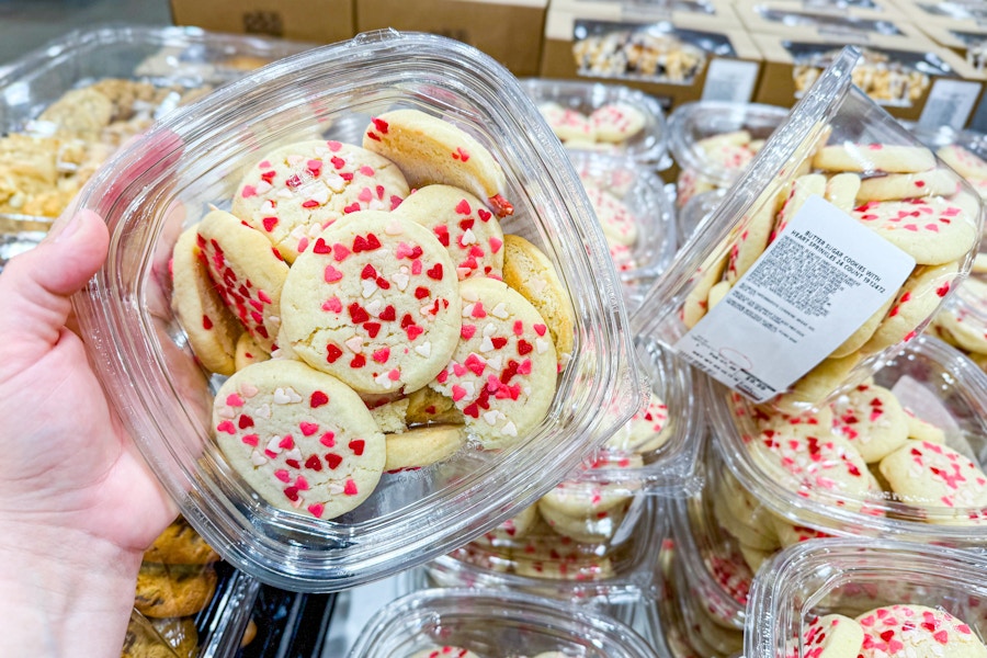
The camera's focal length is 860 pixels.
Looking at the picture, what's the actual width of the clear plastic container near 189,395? 0.220 m
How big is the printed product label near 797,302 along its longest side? 0.099 m
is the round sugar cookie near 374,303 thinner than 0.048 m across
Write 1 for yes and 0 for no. 0
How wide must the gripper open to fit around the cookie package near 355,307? 0.230 m
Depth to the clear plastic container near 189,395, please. 0.370 m
